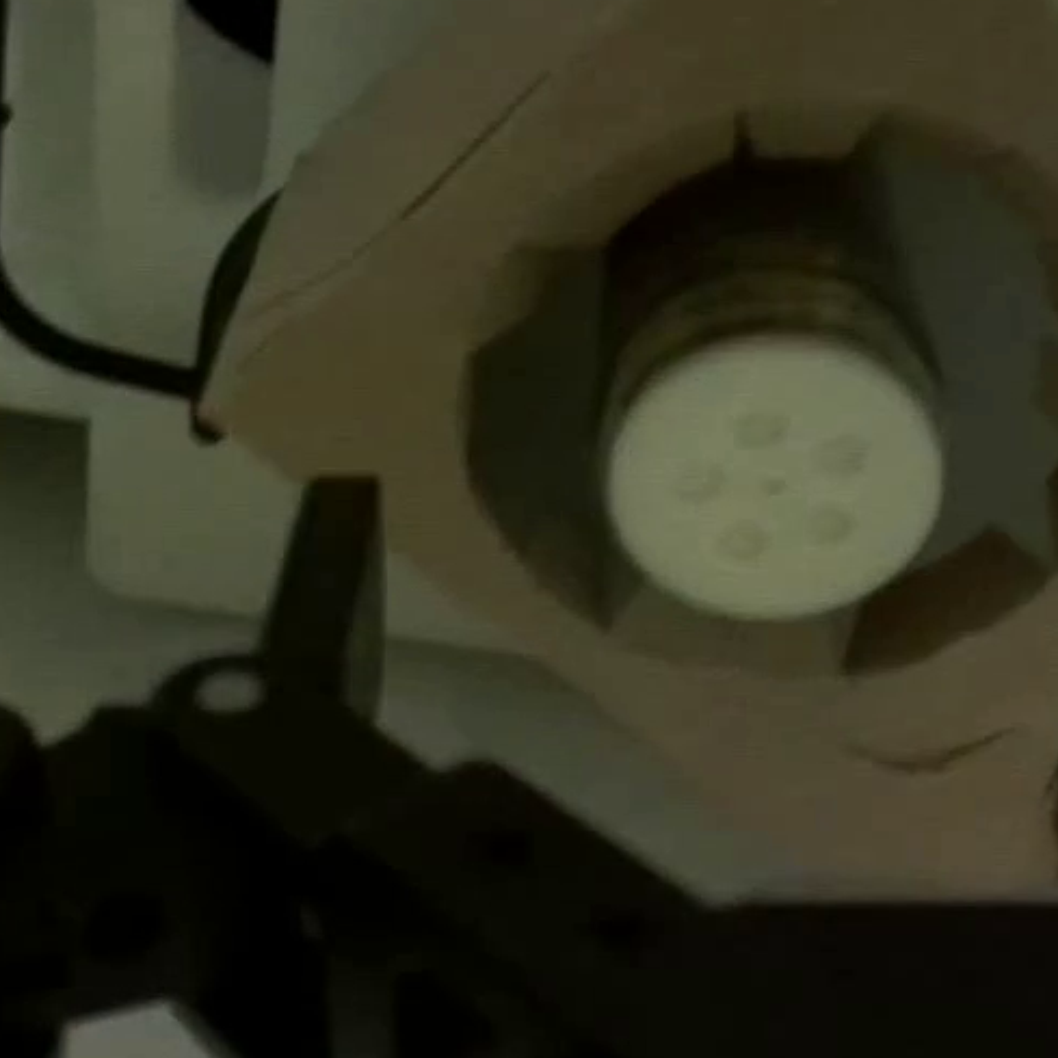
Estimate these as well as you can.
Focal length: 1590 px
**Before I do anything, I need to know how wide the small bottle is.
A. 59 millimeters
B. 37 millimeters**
B.

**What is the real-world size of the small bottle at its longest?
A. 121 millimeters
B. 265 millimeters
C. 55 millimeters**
C.

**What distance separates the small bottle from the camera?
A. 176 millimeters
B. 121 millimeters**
A.

